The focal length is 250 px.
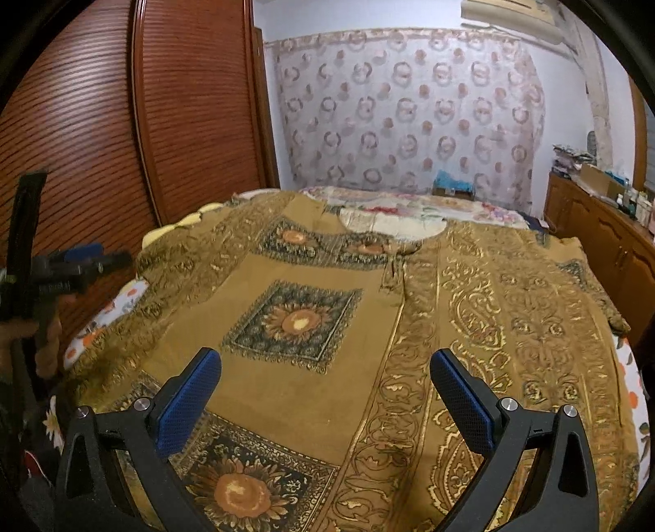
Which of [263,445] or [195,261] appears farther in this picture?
[195,261]

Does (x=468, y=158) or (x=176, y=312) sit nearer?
(x=176, y=312)

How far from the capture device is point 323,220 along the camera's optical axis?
42.9 centimetres

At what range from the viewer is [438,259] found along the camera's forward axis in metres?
0.322

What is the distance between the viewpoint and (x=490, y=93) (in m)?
1.212

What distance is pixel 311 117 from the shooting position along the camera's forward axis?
6.191 feet

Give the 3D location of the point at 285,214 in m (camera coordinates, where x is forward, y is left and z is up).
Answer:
(0.424, 0.073, 0.109)

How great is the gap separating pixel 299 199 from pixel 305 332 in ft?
0.976

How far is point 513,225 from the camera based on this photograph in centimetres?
99.4

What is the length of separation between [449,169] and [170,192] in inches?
74.54

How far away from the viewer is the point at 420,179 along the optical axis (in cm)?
186.9

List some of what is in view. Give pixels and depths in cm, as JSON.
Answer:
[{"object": "mustard-brown garment", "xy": [312, 368], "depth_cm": 20.6}]

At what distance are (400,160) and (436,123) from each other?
0.445 meters

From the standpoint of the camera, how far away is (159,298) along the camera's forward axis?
29.0cm

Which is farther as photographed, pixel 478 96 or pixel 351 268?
pixel 478 96

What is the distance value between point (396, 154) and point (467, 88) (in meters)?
0.850

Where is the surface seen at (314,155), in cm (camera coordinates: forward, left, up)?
(209.7, 12.6, 109.6)

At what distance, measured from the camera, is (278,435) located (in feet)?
0.515
